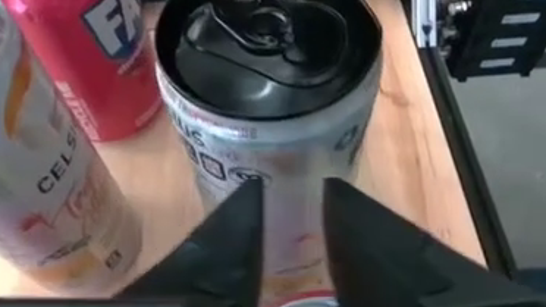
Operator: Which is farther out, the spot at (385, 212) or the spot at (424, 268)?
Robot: For the spot at (385, 212) versus the spot at (424, 268), the deeper object is the spot at (385, 212).
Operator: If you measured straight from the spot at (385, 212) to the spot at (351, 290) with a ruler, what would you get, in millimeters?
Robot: The direct distance between the spot at (385, 212) and the spot at (351, 290) works out to 15mm.
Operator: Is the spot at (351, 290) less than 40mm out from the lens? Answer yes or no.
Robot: no
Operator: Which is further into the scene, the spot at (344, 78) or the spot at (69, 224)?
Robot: Comparing the spot at (344, 78) with the spot at (69, 224), the object at greater depth is the spot at (69, 224).
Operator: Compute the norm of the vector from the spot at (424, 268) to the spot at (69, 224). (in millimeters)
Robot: The straight-line distance between the spot at (424, 268) and the spot at (69, 224) is 149mm.
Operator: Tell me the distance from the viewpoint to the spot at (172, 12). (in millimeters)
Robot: Judging by eye, the spot at (172, 12) is 115mm from the camera.
